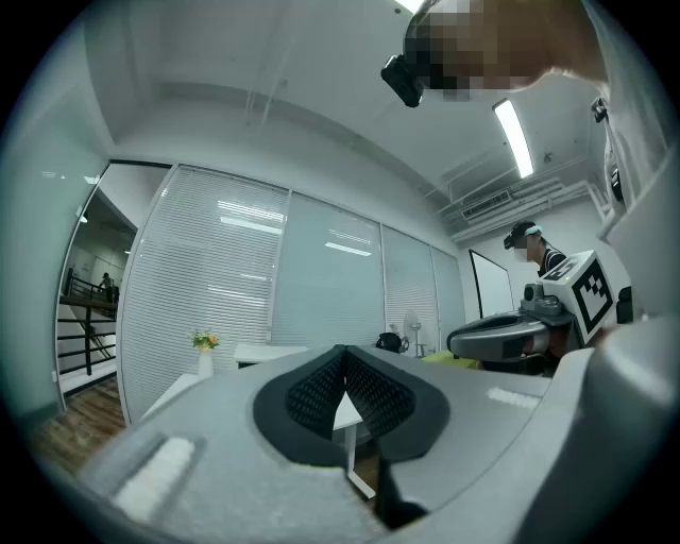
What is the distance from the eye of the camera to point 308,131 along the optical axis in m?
1.655

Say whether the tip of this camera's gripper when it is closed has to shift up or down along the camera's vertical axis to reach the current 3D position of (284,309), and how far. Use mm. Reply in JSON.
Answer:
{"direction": "down", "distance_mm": 245}

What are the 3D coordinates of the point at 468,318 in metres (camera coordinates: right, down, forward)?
(2.454, 0.946, 2.533)

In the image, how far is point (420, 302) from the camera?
6.292 feet

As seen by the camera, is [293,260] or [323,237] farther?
[323,237]

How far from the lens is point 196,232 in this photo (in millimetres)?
924

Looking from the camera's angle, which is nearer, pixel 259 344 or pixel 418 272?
pixel 259 344

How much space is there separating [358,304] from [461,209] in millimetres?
2691

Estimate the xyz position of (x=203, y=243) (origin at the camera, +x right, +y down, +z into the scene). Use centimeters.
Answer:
(-98.2, -18.2, 94.1)

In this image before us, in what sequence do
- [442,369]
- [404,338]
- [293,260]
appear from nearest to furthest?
[442,369]
[293,260]
[404,338]

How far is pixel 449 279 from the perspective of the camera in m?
2.496

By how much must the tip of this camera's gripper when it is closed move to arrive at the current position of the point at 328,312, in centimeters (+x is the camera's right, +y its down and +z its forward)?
(-10.1, 30.7, 117.6)

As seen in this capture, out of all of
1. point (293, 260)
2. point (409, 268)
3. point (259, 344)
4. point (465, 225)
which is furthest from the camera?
point (465, 225)

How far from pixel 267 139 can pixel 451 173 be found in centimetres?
263.0

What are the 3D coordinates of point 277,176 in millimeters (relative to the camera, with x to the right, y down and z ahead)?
(-587, -871, 1334)

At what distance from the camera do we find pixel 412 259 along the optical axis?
2.034 metres

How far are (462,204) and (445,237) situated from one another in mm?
755

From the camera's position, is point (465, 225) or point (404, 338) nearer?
point (404, 338)

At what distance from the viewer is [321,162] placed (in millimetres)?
1639

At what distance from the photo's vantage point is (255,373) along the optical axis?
69mm

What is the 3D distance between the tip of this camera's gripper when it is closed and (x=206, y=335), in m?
1.001

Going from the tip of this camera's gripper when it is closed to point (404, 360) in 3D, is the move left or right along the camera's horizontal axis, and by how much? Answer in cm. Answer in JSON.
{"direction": "right", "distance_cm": 2.9}

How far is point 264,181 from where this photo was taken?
1.231 m

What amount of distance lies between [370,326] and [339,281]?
0.529 meters

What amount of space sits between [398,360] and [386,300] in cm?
162.4

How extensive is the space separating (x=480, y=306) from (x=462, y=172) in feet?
7.499

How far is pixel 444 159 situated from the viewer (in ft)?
6.000
